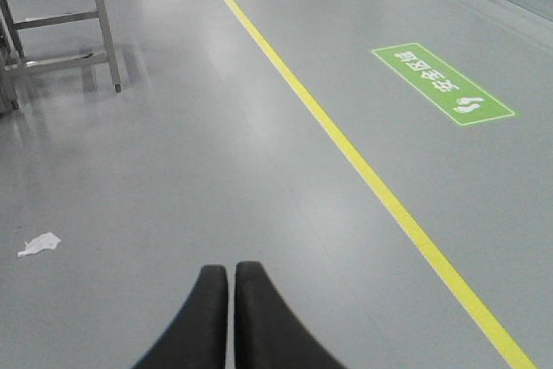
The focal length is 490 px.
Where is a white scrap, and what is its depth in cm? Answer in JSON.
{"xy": [40, 245], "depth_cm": 154.0}
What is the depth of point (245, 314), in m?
0.093
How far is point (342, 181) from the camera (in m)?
1.720
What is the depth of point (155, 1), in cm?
324.3
